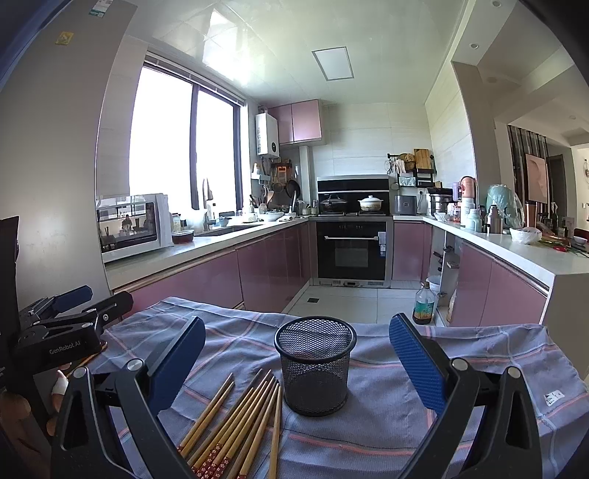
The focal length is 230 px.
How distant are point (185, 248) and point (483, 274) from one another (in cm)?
135.8

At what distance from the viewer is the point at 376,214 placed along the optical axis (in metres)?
2.279

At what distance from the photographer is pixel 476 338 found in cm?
29.0

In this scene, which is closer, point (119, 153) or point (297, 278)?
point (119, 153)

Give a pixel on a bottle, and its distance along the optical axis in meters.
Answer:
[424,304], 1.535 meters

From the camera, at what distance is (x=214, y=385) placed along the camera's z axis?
270 millimetres

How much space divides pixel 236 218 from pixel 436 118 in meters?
2.508

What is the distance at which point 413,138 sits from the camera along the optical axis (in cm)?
233.9

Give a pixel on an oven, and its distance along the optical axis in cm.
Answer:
[352, 251], 240.9 cm

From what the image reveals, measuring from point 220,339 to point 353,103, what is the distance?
124.10 inches

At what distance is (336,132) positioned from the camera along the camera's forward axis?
104.41 inches

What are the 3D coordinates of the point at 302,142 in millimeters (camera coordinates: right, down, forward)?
(86, -1413, 2592)

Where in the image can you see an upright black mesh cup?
(316,369)

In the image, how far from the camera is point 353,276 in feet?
8.113

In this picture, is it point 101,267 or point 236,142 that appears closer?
point 101,267

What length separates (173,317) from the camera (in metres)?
0.450

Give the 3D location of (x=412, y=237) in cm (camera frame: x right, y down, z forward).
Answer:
(122.1, -18.3, 212.7)

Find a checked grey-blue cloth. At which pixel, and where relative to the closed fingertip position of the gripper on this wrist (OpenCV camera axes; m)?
[387,435], offset (0.098, 0.159, 0.043)

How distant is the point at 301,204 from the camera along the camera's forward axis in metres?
2.751

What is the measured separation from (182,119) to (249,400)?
2.024m

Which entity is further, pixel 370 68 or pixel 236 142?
pixel 236 142
